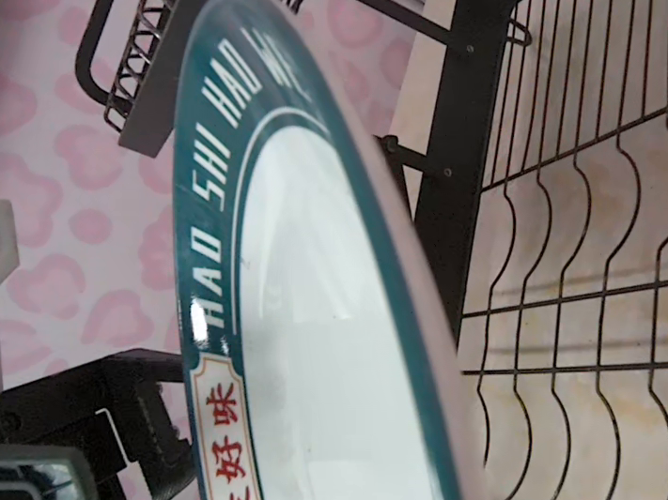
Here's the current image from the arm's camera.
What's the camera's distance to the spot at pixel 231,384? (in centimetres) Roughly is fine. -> 24 centimetres
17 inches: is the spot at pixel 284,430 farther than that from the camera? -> no
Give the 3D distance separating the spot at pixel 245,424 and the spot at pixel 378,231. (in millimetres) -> 171 millimetres
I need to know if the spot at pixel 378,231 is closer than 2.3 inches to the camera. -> no
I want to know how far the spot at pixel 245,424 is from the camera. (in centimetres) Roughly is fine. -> 23 centimetres
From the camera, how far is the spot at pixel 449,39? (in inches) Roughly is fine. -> 18 inches
